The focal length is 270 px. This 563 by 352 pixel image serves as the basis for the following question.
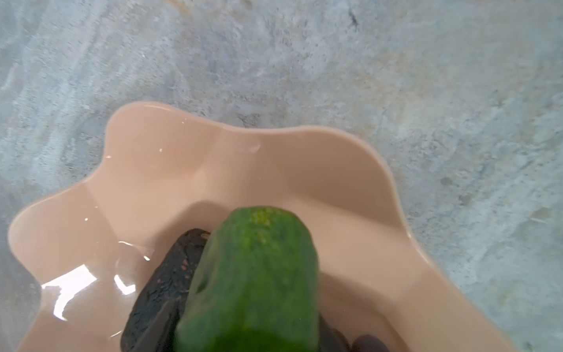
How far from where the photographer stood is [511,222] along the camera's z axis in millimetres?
167

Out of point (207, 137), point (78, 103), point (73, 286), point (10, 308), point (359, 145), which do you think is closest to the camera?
point (359, 145)

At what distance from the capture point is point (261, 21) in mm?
167

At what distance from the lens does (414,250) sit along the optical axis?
121mm

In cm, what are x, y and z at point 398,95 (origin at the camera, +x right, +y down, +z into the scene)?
(6.6, -4.4, 16.5)

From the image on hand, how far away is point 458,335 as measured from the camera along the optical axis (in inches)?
4.60

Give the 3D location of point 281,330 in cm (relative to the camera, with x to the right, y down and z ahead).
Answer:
(-0.1, 3.5, 6.8)

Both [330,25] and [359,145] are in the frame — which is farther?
[330,25]

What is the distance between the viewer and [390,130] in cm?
16.7

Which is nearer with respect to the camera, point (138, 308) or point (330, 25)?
point (138, 308)

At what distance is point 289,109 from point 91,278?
0.167 metres

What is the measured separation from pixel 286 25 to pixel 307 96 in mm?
44

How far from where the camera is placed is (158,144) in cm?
13.1

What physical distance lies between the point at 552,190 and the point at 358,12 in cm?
13.6

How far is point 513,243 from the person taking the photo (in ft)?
0.552

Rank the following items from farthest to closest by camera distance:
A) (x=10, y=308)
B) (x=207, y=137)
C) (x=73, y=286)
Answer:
(x=10, y=308)
(x=73, y=286)
(x=207, y=137)

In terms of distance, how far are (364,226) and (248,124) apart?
0.093m

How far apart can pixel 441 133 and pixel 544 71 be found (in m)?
0.054

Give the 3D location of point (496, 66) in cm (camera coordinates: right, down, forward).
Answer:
(11.3, -5.5, 15.9)

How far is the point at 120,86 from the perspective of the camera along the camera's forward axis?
0.183 metres

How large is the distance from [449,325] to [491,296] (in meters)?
0.075

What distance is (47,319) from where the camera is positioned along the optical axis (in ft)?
0.494

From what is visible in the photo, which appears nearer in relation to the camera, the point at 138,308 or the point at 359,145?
the point at 359,145
